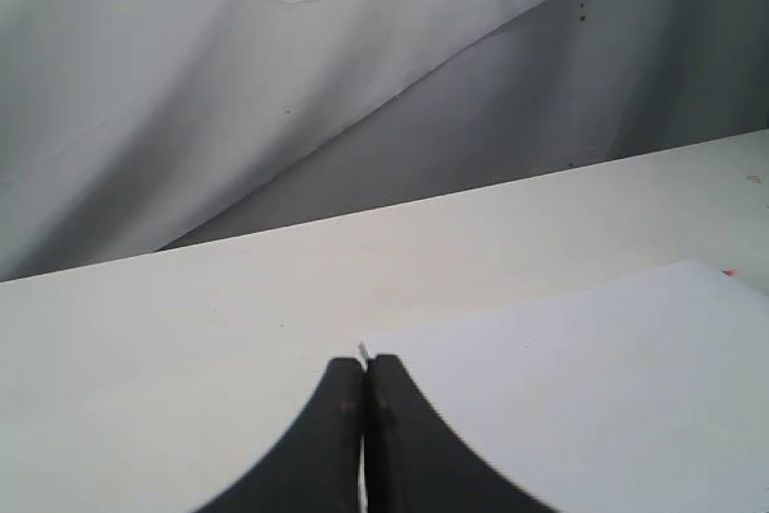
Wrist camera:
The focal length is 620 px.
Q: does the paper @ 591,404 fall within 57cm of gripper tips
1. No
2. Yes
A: 2. Yes
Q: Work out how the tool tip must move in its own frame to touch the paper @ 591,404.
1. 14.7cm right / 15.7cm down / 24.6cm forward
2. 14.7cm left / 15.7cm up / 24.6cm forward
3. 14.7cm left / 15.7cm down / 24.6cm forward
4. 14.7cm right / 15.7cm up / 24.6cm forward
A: 1. 14.7cm right / 15.7cm down / 24.6cm forward
